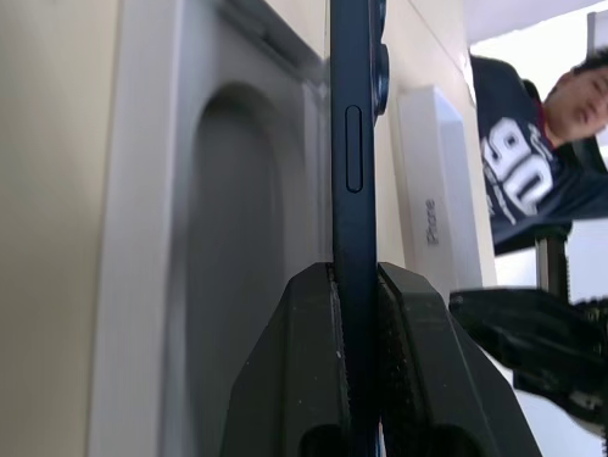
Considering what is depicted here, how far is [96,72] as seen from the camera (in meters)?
0.106

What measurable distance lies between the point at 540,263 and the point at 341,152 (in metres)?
0.191

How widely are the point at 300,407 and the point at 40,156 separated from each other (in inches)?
2.79

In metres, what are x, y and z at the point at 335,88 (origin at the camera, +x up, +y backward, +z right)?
(0.027, -0.093, 0.006)

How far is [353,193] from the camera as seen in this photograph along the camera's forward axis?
0.292 feet

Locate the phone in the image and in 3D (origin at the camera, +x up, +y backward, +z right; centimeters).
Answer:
[355, 185], at (0.8, -8.9, 0.9)

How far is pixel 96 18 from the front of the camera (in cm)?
10.8

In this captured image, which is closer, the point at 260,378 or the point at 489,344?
the point at 260,378

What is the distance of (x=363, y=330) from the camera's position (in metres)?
0.083

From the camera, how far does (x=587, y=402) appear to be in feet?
0.615

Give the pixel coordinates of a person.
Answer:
(551, 138)

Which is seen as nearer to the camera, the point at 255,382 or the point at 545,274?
the point at 255,382

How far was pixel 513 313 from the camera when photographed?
17.4 centimetres

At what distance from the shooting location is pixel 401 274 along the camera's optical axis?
0.086 meters

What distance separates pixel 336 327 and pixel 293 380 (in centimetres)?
1.2

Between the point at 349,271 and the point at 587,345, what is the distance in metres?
0.144

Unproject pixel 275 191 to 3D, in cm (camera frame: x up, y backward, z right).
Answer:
(1.2, -15.8, -0.9)

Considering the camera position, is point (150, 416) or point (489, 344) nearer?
point (150, 416)

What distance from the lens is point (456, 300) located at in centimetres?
17.3
